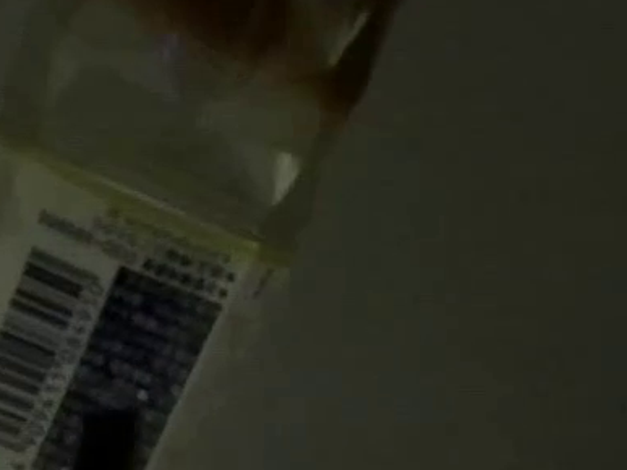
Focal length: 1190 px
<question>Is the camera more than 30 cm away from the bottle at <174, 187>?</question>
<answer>No</answer>
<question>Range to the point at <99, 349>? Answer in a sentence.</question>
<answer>Its depth is about 20.2 cm.</answer>
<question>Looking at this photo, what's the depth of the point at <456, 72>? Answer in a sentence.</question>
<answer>I'd estimate 40.5 cm.</answer>
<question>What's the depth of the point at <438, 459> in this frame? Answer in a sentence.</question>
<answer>It's about 42.9 cm away.</answer>
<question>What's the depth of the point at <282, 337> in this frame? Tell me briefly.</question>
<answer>Maybe 41.3 cm.</answer>
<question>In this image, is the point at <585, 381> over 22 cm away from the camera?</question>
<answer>Yes</answer>
